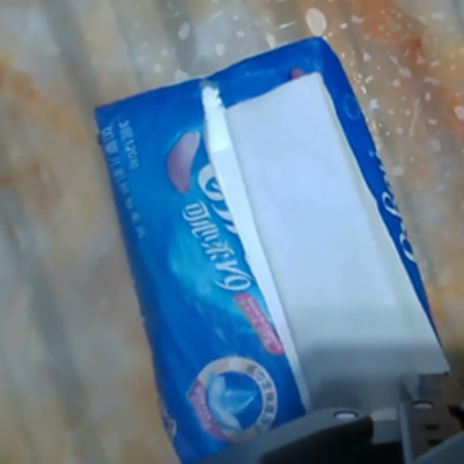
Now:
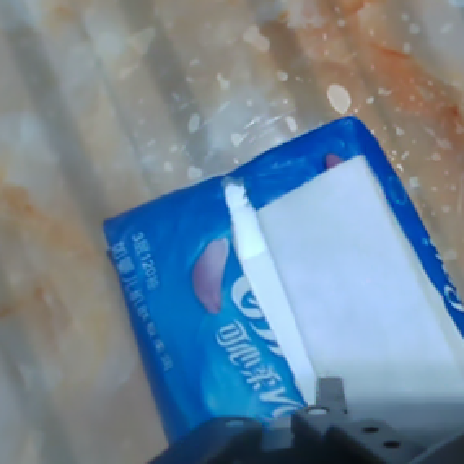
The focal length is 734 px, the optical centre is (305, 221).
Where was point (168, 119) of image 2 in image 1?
[161, 25]
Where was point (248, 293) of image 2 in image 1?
[212, 179]
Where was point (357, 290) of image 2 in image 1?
[305, 187]
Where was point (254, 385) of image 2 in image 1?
[212, 255]
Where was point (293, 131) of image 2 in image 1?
[271, 46]
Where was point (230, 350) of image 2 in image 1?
[193, 225]
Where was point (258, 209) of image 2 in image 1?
[227, 109]
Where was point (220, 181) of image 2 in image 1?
[199, 83]
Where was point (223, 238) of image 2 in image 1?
[196, 131]
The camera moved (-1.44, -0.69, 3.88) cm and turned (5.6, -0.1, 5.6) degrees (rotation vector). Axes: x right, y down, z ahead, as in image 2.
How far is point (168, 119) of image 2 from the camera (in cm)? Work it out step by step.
Same point in image 1: (161, 25)
Lens distortion: small
Without the rotation = (161, 25) rotated by (-5.6, 0.1, -5.6) degrees = (151, 115)
Shift in x = 151 - 168 = -17 px
Pixels from centre = 151 - 305 = -154 px
Depth = (focal length * move right - pixels from centre * move ahead) / shift = (734 * (-1.44) - (-154) * 3.88) / (-17) = (-1056.96 - (-597.52)) / (-17) = -459.44 / (-17) = 27.0 cm
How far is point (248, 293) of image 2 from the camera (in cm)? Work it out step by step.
Same point in image 1: (212, 179)
Lens distortion: small
Without the rotation = (212, 179) rotated by (-5.6, 0.1, -5.6) degrees = (213, 260)
Shift in x = 213 - 248 = -35 px
Pixels from centre = 213 - 305 = -92 px
Depth = (focal length * move right - pixels from centre * move ahead) / shift = (734 * (-1.44) - (-92) * 3.88) / (-35) = (-1056.96 - (-356.96)) / (-35) = -700 / (-35) = 20.0 cm
